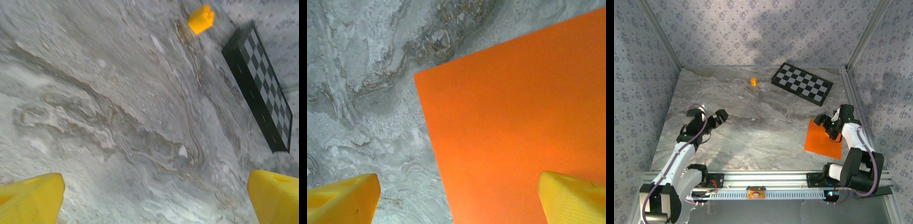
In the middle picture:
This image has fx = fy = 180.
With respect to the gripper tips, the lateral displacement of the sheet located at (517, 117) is 3.9 cm right.
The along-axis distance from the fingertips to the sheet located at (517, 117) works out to 3.9 cm.
